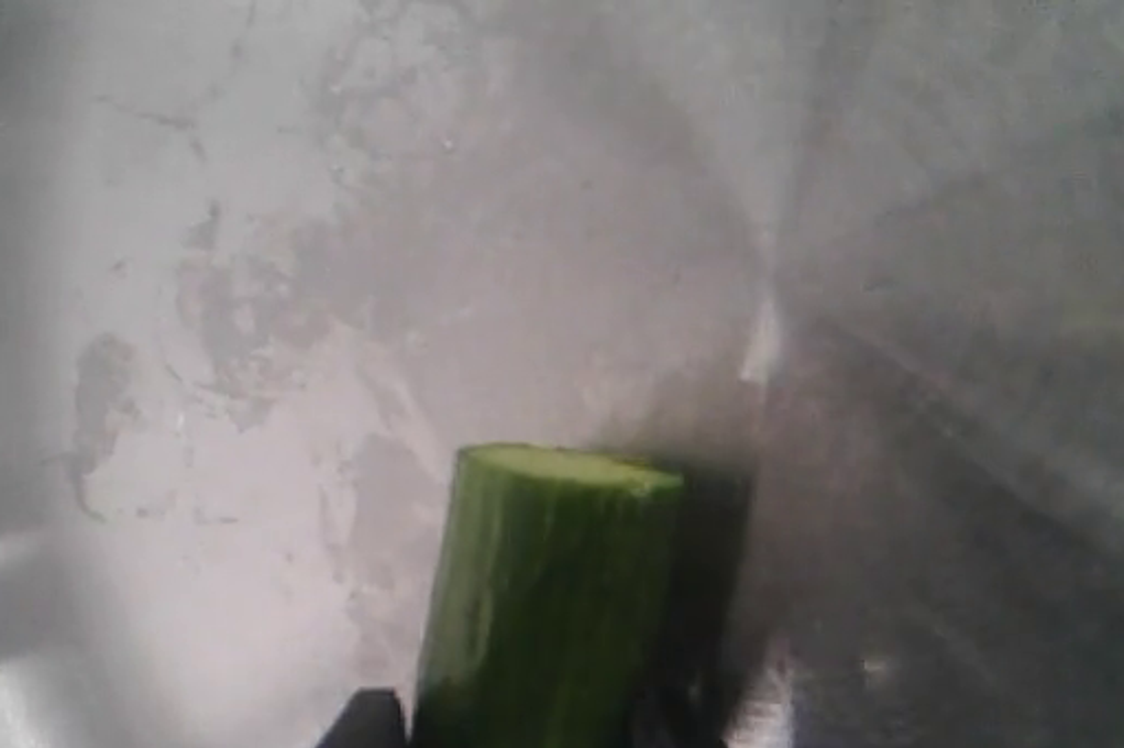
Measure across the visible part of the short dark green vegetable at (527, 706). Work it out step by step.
Real size ≈ 2.2 cm
Endpoints: (417, 687), (629, 724)
Size in the image = √((629 − 417)² + (724 − 687)²) = 215 px
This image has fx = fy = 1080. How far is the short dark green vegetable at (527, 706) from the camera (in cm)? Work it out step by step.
Depth = focal length × real size / size in the image = 1080 × 2.2 / 215 = 11.1 cm
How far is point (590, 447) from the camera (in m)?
0.129
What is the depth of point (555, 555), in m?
0.106
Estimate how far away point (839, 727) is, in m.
0.118
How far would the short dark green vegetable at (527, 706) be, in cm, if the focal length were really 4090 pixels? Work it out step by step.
Depth = focal length × real size / size in the image = 4090 × 2.2 / 215 = 41.9 cm
